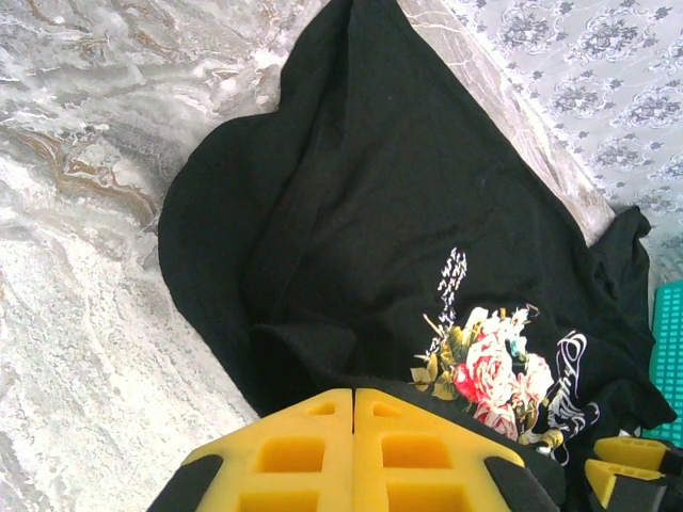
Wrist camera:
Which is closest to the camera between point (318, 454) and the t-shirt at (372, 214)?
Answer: point (318, 454)
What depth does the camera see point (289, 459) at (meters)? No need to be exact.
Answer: 0.07
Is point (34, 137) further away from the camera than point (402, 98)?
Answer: No
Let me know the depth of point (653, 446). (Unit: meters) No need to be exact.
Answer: 0.43
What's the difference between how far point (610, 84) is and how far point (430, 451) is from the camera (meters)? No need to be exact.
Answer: 0.42
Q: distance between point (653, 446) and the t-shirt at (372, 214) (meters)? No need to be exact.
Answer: 0.38
